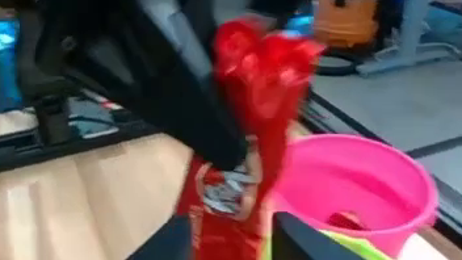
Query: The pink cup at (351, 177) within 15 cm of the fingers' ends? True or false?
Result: false
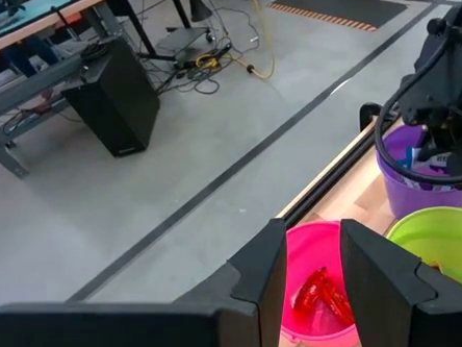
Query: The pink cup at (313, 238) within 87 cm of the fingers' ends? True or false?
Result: true
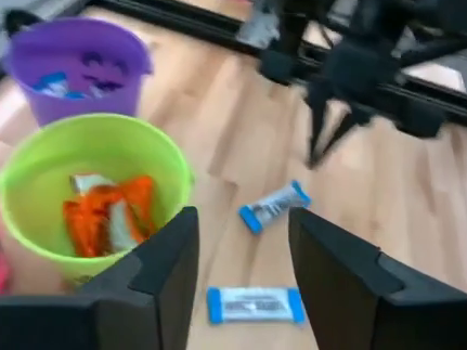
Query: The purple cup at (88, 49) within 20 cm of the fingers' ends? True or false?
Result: false
